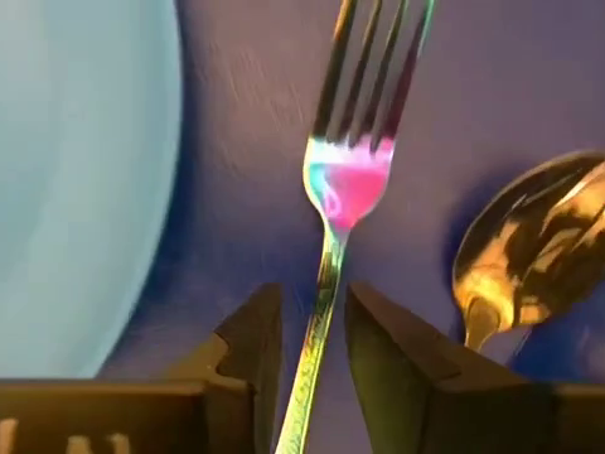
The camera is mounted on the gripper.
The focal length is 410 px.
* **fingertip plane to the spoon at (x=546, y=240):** 0.8 cm.
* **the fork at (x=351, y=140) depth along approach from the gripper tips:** 2.8 cm.
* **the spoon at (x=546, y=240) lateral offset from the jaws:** Right 6.4 cm.
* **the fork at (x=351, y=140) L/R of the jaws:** Right.
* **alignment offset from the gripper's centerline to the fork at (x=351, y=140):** Right 1.3 cm and up 3.8 cm.
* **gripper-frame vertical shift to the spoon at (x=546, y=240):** Up 1.5 cm.
